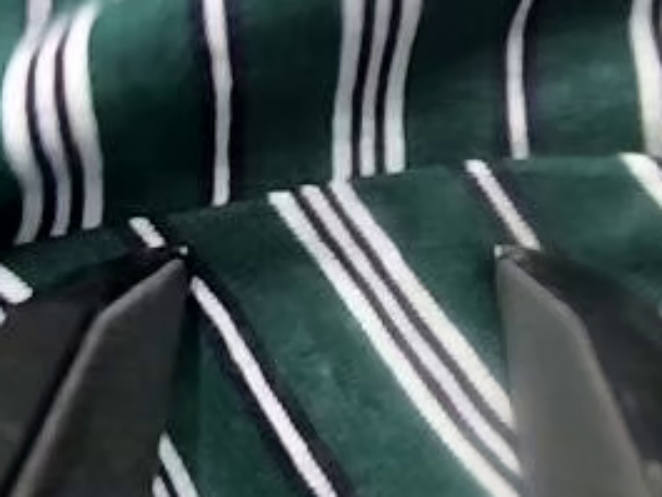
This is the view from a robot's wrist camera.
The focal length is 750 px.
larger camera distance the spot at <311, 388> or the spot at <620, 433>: the spot at <311, 388>
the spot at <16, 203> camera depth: 10 cm
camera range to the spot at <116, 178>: 10 cm
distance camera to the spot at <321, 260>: 10 cm
